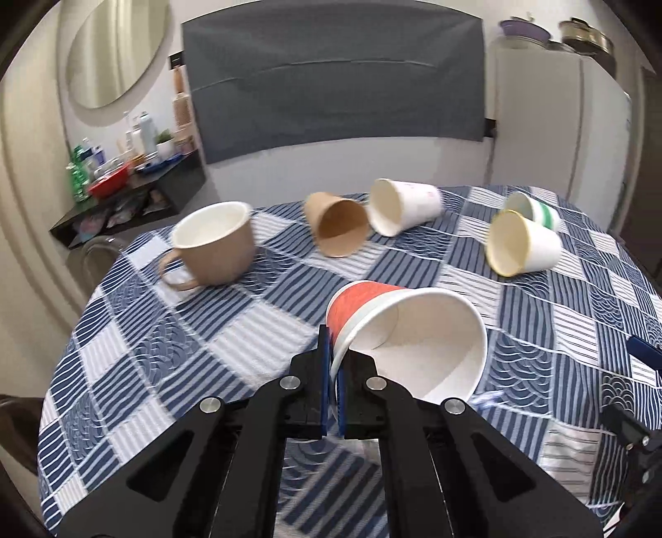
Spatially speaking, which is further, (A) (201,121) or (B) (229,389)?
(A) (201,121)

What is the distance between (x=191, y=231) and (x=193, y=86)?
0.769 metres

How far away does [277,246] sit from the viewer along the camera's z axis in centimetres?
32.8

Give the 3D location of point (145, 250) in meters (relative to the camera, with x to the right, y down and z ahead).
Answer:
(-0.324, -0.035, 0.363)

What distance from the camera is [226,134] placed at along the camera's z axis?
772 mm

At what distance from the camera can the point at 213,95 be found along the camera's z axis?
2.200 feet

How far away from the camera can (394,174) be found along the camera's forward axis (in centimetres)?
94.5

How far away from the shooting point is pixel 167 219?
67.6 cm

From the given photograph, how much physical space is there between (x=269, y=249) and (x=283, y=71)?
2.378 ft

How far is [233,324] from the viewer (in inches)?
9.14

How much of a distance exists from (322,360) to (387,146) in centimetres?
95.4

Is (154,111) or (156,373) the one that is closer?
(156,373)

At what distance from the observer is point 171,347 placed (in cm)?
21.0

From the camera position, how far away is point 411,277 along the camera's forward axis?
265 mm

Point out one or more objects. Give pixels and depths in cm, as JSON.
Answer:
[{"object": "white heart-print cup", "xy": [404, 205], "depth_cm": 28.6}, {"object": "green-banded cup", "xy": [534, 209], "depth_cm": 25.2}, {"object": "yellow-rimmed cup", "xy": [521, 244], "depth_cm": 21.7}, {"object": "tan mug", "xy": [215, 244], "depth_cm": 23.2}, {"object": "brown paper cup", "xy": [337, 228], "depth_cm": 32.2}]

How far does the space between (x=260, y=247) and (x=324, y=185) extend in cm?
68.3

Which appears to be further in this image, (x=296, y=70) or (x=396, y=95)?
(x=396, y=95)

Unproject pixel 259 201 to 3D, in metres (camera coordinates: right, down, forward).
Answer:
(-0.279, -0.269, 0.954)
